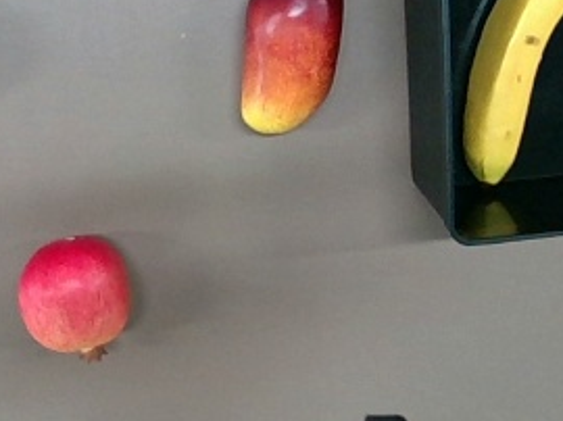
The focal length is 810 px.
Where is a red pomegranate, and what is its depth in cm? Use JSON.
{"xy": [76, 294], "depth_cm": 52.3}
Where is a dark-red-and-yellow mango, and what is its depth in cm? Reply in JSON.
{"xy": [295, 38], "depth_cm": 51.3}
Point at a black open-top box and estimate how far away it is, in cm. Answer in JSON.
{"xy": [428, 17], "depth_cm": 50.9}
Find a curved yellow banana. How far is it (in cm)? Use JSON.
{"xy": [524, 46], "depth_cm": 53.6}
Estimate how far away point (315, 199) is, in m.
0.589
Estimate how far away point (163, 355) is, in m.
0.605
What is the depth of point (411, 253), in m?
0.601
